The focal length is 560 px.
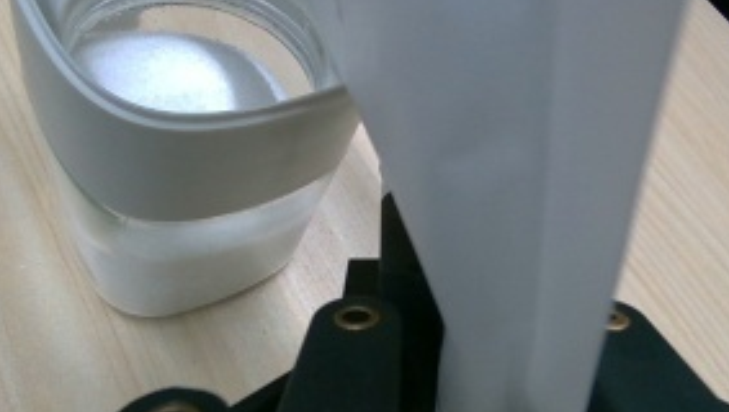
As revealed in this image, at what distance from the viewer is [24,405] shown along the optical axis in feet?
0.53

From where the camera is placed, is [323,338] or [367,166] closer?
[323,338]

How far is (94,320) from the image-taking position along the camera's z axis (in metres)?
0.18

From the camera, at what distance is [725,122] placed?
36.6cm

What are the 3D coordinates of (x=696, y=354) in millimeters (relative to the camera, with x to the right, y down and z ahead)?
(154, 69, 250)

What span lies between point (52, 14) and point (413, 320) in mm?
105

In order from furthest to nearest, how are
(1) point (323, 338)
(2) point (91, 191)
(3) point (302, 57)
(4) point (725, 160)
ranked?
(4) point (725, 160) → (3) point (302, 57) → (2) point (91, 191) → (1) point (323, 338)

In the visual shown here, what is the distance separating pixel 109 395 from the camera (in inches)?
6.64

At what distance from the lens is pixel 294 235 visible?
18.2cm

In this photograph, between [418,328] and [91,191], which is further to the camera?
[91,191]

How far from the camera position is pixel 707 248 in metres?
0.29

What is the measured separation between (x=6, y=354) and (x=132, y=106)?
0.11 metres

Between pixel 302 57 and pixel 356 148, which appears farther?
pixel 356 148

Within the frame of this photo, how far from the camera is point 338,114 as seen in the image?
12.2cm

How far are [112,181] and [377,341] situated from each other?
7.2cm

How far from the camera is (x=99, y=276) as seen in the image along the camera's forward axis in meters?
0.17

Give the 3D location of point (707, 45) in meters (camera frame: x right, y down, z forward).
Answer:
(0.267, -0.126, 0.416)

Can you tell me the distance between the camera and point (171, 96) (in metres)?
0.15

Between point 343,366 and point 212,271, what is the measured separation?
0.10 meters

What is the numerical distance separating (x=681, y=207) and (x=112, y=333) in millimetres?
286

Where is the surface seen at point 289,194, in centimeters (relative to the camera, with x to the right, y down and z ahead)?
(-1.9, -0.3, 14.7)

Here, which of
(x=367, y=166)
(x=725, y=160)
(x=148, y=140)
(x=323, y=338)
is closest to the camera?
(x=323, y=338)

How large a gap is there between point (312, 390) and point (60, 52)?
0.253 feet
